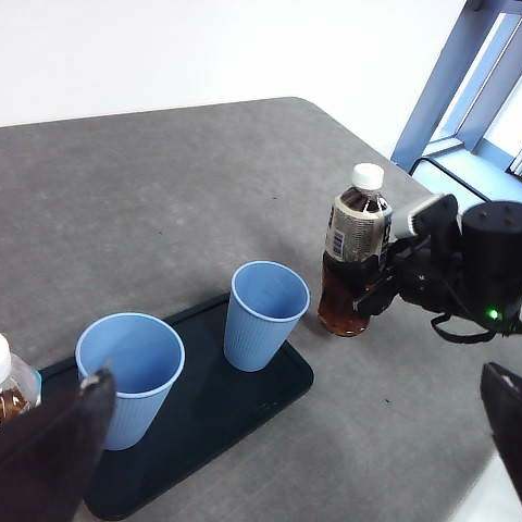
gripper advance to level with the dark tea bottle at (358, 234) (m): 0.39
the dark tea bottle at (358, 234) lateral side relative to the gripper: right
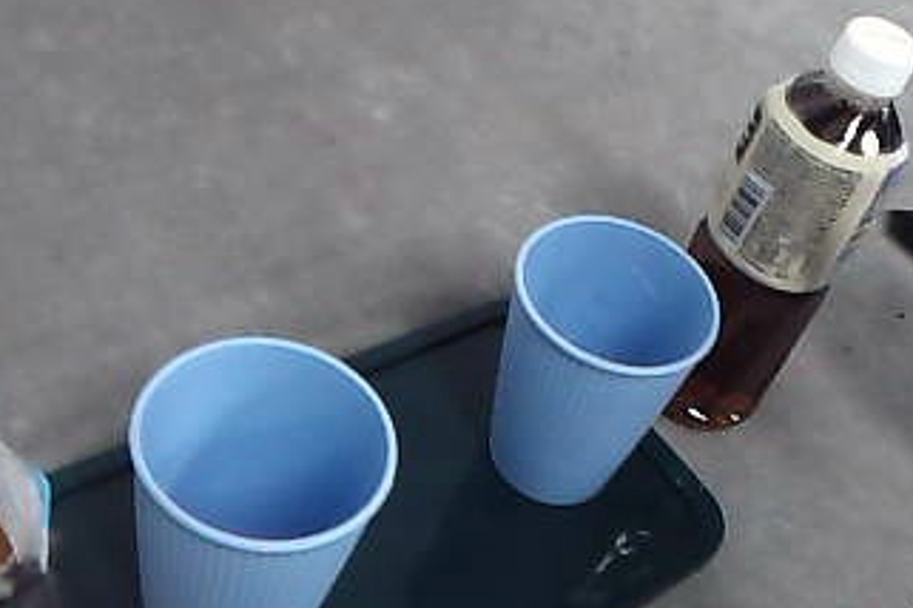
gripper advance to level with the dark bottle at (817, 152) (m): 0.39
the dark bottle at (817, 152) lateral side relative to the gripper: right
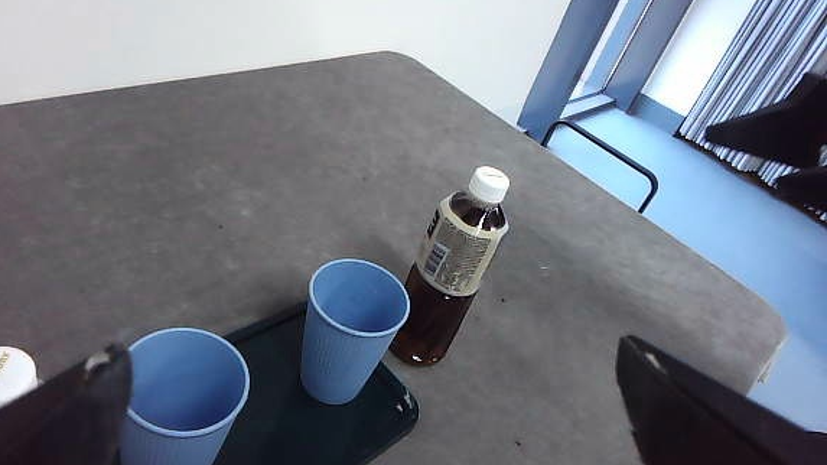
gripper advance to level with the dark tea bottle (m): 0.40
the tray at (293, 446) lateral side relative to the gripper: left
